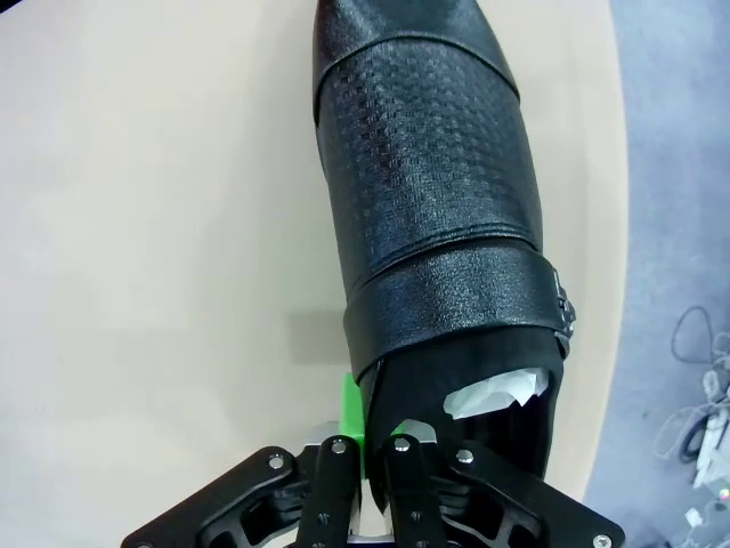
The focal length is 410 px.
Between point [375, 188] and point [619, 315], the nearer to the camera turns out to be point [375, 188].
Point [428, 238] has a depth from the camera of 0.11 m.
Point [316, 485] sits 0.09 m from the camera.
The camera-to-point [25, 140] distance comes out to 0.16 m.
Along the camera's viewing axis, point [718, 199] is 1.06 m out.
